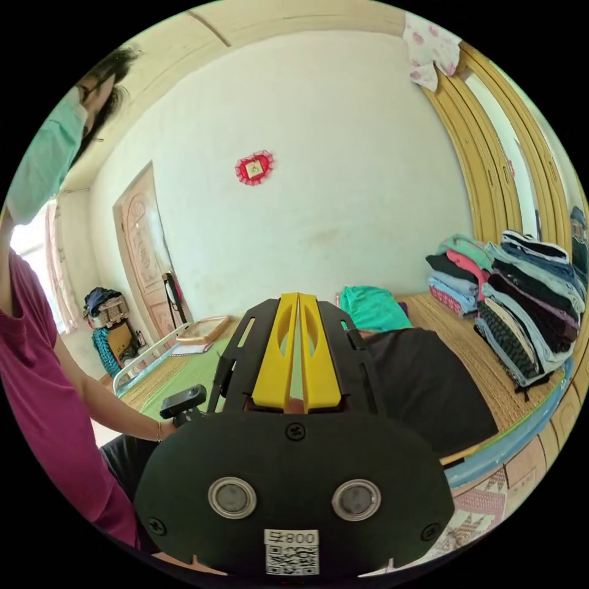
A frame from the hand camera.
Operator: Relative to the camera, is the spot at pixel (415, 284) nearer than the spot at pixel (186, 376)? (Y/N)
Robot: N.
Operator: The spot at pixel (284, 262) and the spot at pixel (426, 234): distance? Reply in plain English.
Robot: The straight-line distance between the spot at pixel (284, 262) and the spot at pixel (426, 234) is 1.018m.
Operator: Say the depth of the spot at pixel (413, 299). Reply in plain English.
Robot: Judging by eye, the spot at pixel (413, 299) is 0.998m from the camera.
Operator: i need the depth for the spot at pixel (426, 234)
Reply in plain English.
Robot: The spot at pixel (426, 234) has a depth from the camera of 0.949m.
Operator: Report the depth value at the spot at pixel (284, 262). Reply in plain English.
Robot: From the lens, the spot at pixel (284, 262) is about 1.182m away.
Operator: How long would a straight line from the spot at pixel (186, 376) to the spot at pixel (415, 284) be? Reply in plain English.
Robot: The Euclidean distance from the spot at pixel (186, 376) to the spot at pixel (415, 284) measures 1.600m.
